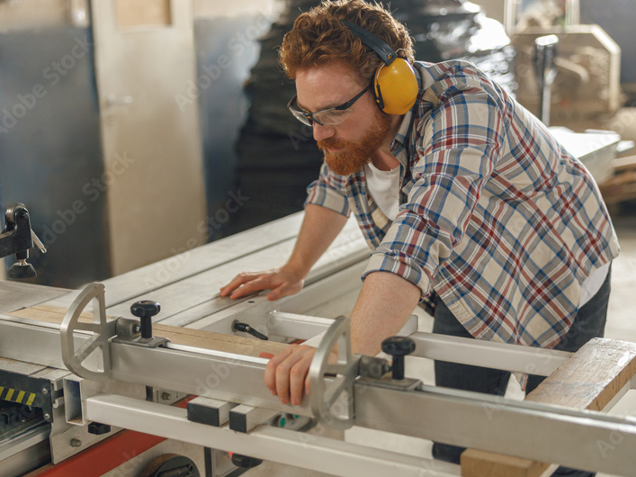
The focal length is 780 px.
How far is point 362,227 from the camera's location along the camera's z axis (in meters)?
1.74

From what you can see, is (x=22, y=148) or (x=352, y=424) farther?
(x=22, y=148)

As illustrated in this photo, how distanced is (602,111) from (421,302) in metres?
4.64

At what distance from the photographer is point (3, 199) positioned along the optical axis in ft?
11.5

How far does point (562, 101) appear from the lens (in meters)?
5.97

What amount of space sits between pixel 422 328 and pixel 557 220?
6.75 feet

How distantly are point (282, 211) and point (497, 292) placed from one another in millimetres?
2892

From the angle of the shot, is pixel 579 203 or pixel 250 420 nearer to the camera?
pixel 250 420

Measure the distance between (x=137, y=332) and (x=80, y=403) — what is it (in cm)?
16

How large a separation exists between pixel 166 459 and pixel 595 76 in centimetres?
524

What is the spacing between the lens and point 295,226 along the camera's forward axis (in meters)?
2.50

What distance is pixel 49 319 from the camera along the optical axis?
4.91ft

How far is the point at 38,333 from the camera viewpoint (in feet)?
4.19

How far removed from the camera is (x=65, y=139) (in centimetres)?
380

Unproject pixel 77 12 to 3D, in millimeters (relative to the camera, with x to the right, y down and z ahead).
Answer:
(-1176, -1109, 3764)

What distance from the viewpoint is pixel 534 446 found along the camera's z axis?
0.96 m

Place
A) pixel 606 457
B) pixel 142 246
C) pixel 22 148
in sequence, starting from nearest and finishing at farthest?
pixel 606 457, pixel 22 148, pixel 142 246

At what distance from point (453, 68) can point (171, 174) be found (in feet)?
10.7

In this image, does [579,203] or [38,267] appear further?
[38,267]

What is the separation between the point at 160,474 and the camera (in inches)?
57.6

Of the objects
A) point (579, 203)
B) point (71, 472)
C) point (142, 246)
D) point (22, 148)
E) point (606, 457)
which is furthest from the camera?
point (142, 246)

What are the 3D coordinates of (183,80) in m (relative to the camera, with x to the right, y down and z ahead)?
(-0.78, -0.92, 4.49)

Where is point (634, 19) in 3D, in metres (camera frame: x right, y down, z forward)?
(2.84, -1.97, 7.15)
